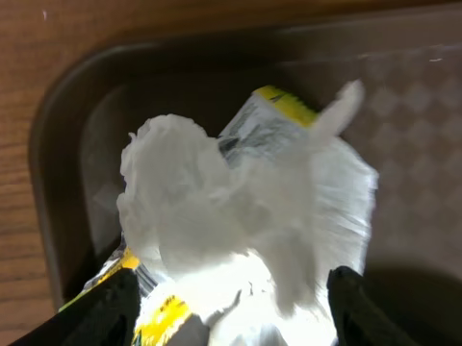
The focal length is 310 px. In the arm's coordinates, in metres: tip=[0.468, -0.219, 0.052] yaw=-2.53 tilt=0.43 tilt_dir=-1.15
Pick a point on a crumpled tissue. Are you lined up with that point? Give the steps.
Crumpled tissue: at (229, 221)
Where the gripper would land: (225, 273)
Offset right in the picture ~ 0.001 m
Offset up in the picture ~ 0.017 m
Picture right, in the arm's axes = (cos(yaw), sin(yaw)) = (cos(-2.53), sin(-2.53)) = (-0.819, -0.574)
Picture up, in the arm's axes = (-sin(yaw), cos(yaw)) = (0.574, -0.819)
Move = offset right * picture right + offset up * picture up = 0.001 * (-0.819, -0.574) + 0.017 * (0.574, -0.819) = (0.009, -0.014) m
Target = tip + move = (0.468, -0.219) + (0.009, -0.014) = (0.477, -0.233) m
Length of the move = sqrt(0.009**2 + (-0.014)**2) = 0.017 m
Lined up (within 0.02 m)? 0.017 < 0.02, so yes
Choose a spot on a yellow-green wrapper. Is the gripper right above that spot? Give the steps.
Yellow-green wrapper: at (276, 101)
Where the gripper would land: (225, 273)
Offset right in the picture ~ 0.024 m
Offset up in the picture ~ 0.064 m
Picture right, in the arm's axes = (cos(yaw), sin(yaw)) = (cos(-2.53), sin(-2.53)) = (-0.819, -0.574)
Picture up, in the arm's axes = (-sin(yaw), cos(yaw)) = (0.574, -0.819)
Move = offset right * picture right + offset up * picture up = 0.024 * (-0.819, -0.574) + 0.064 * (0.574, -0.819) = (0.017, -0.066) m
Target = tip + move = (0.468, -0.219) + (0.017, -0.066) = (0.485, -0.285) m
Length of the move = sqrt(0.017**2 + (-0.066)**2) = 0.068 m
Lined up (within 0.02 m)? 0.068 >= 0.02, so no
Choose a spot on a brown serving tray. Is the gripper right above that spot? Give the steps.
Brown serving tray: at (460, 144)
Where the gripper would land: (225, 273)
Offset right in the picture ~ 0.118 m
Offset up in the picture ~ 0.047 m
Picture right, in the arm's axes = (cos(yaw), sin(yaw)) = (cos(-2.53), sin(-2.53)) = (-0.819, -0.574)
Picture up, in the arm's axes = (-sin(yaw), cos(yaw)) = (0.574, -0.819)
Move = offset right * picture right + offset up * picture up = 0.118 * (-0.819, -0.574) + 0.047 * (0.574, -0.819) = (-0.070, -0.106) m
Target = tip + move = (0.468, -0.219) + (-0.070, -0.106) = (0.398, -0.325) m
Length of the move = sqrt((-0.070)**2 + (-0.106)**2) = 0.127 m
Lined up (within 0.02 m)? 0.127 >= 0.02, so no
